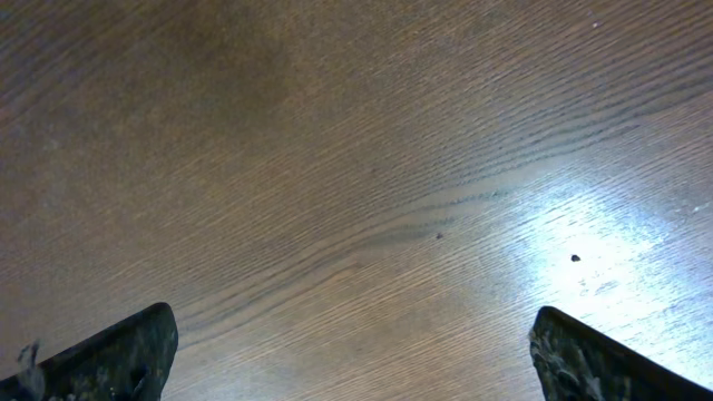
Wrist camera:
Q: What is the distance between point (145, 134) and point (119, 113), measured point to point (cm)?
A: 1.7 centimeters
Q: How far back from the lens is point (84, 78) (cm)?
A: 19.6 centimeters
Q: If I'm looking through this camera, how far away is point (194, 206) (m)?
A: 0.216 meters
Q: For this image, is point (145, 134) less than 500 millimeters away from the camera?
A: Yes
